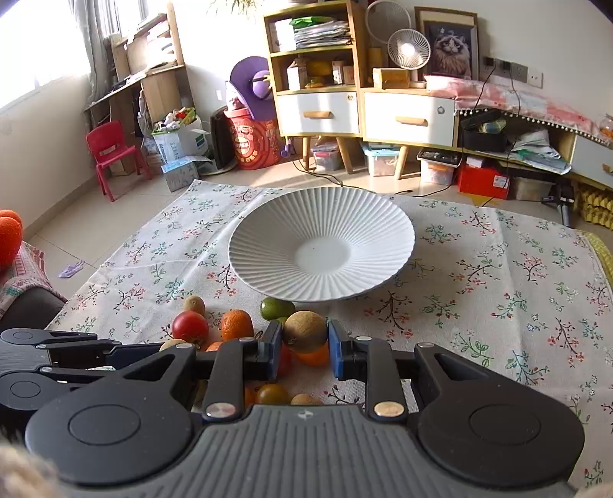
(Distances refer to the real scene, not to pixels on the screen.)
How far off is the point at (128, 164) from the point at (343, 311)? Around 222.5 cm
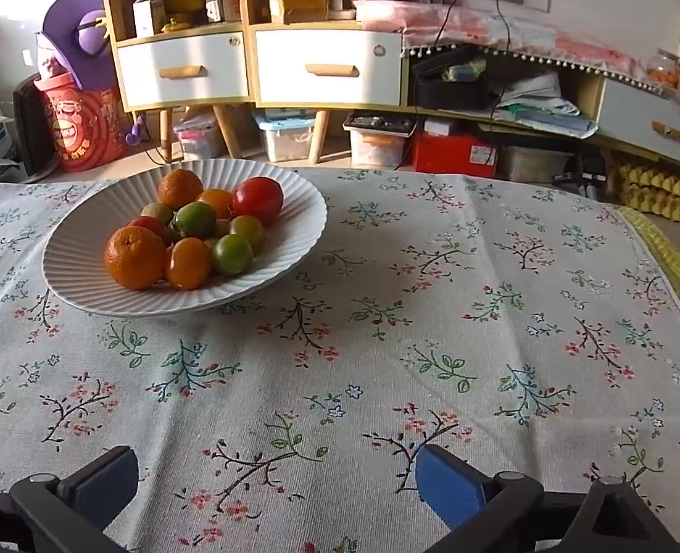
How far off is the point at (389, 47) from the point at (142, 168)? Around 77.4 cm
